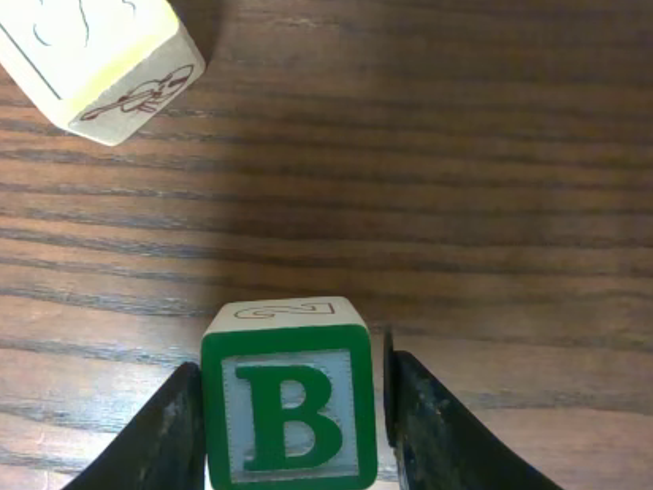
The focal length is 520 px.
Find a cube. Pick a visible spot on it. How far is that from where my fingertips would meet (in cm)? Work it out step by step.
Where the fingertips would meet: at (282, 405), depth ≈ 9.5 cm
Cube: at (286, 359), depth ≈ 8.5 cm
Forward = object depth - fingertip depth = 8.5 - 9.5 = -1.0 cm
Right of the fingertips ≈ 0.1 cm
Down from the fingertips ≈ -1.1 cm
Straight-line distance = sqrt(forward^2 + right^2 + down^2) = sqrt((-1.0)^2 + 0.1^2 + (-1.1)^2) = 1.5 cm
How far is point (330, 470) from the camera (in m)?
0.09
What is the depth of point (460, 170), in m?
0.12
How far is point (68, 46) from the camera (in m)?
0.09
